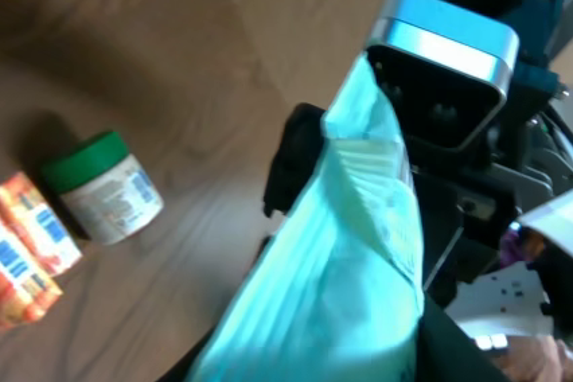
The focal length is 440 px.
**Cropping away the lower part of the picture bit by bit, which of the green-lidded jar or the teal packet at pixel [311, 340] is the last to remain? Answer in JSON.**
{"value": "the green-lidded jar"}

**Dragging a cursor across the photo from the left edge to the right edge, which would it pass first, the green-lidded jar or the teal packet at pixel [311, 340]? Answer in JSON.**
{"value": "the green-lidded jar"}

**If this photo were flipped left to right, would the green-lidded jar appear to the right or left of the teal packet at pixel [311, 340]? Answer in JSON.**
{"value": "right"}

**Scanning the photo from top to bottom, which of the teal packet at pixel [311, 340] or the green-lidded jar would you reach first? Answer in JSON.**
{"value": "the green-lidded jar"}

